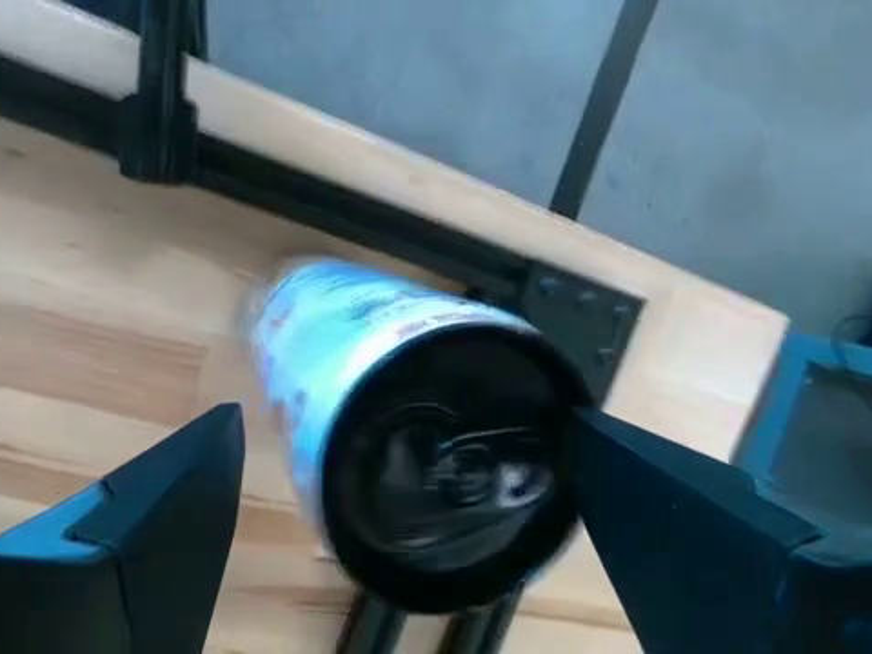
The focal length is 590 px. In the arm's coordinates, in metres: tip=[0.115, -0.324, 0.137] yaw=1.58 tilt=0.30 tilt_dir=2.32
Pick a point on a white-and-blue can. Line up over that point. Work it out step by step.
White-and-blue can: pixel (426, 427)
Going straight down, the gripper lands at: (416, 427)
Offset right in the picture ≈ 0.002 m
Offset up in the picture ≈ 0.000 m
Picture right, in the arm's axes = (cos(yaw), sin(yaw)) = (cos(1.58), sin(1.58)) = (-0.009, 1.000)
Picture up, in the arm's axes = (-sin(yaw), cos(yaw)) = (-1.000, -0.009)
Move = offset right * picture right + offset up * picture up = 0.002 * (-0.009, 1.000) + 0.000 * (-1.000, -0.009) = (0.000, 0.002) m
Goal = tip + move = (0.115, -0.324) + (0.000, 0.002) = (0.115, -0.322) m
Length of the move = sqrt(0.000^2 + 0.002^2) = 0.002 m
Lined up before moving (within 0.02 m)? 0.002 < 0.02, so yes
